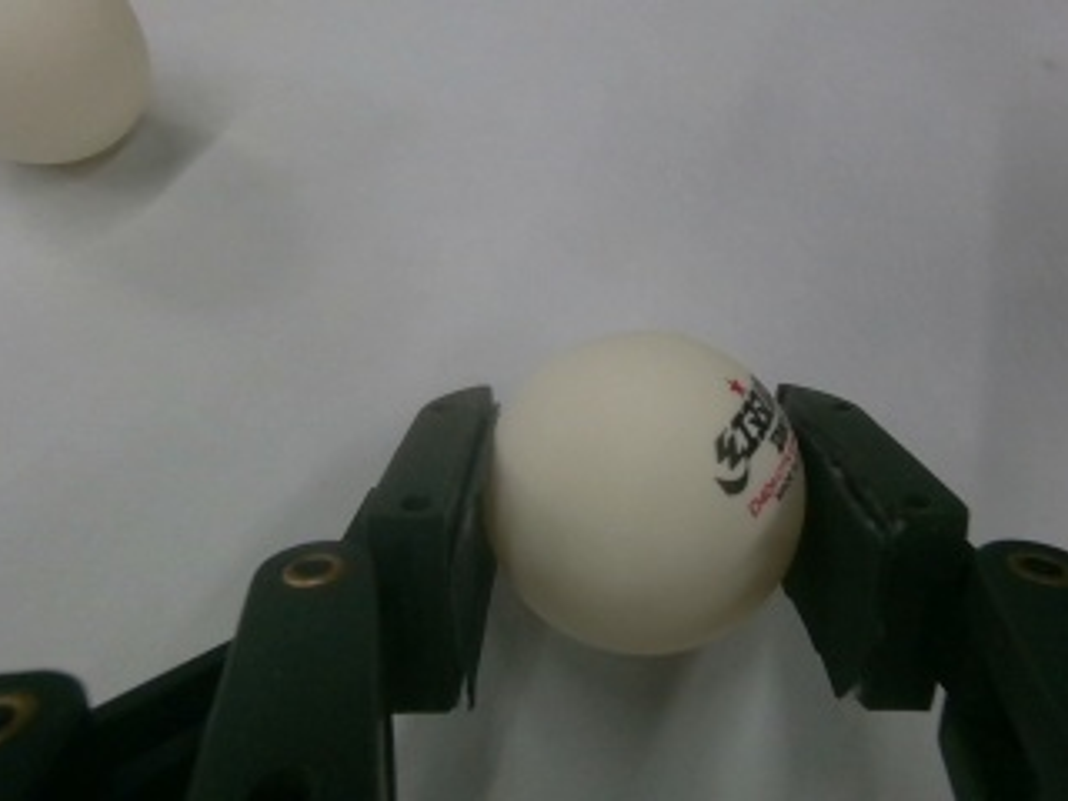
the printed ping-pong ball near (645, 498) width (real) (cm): 3.1
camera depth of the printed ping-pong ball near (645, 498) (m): 0.063
